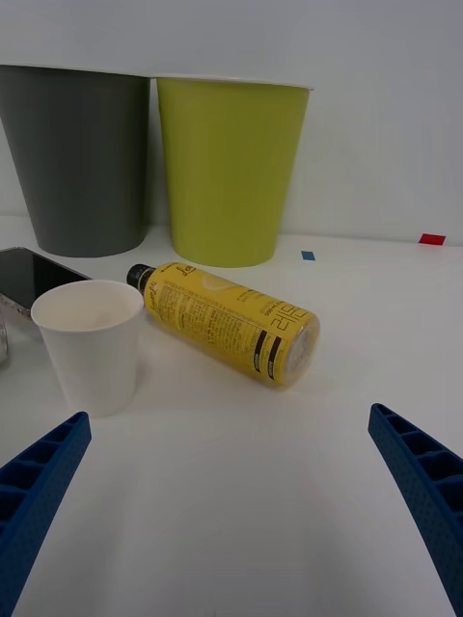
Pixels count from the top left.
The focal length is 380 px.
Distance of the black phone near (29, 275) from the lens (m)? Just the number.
0.397
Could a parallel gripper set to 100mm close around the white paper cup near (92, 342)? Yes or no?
Yes
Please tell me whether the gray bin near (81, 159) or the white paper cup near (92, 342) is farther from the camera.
gray bin
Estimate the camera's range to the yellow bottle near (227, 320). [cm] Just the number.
31.2
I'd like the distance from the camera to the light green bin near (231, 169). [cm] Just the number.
45.8
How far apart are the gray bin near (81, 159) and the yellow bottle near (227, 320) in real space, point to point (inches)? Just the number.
11.7
